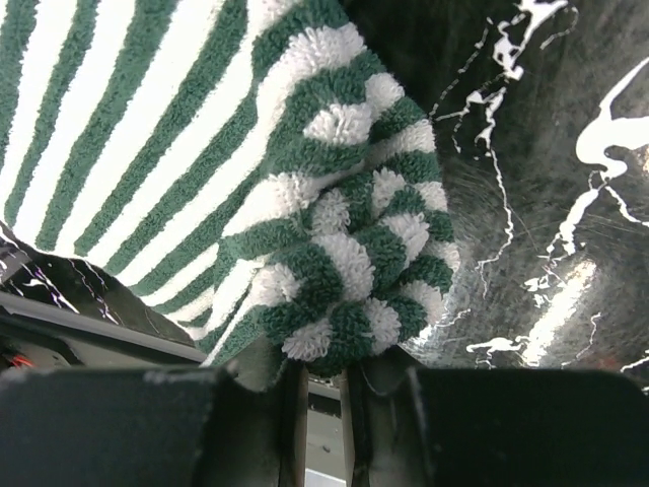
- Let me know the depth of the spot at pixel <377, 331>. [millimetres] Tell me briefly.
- Around 91 mm.
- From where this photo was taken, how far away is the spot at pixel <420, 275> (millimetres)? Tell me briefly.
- Looks like 102 mm.
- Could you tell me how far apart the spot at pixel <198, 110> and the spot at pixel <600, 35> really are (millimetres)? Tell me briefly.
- Approximately 108 mm.
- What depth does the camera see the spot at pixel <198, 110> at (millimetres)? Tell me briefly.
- Estimated at 121 mm.
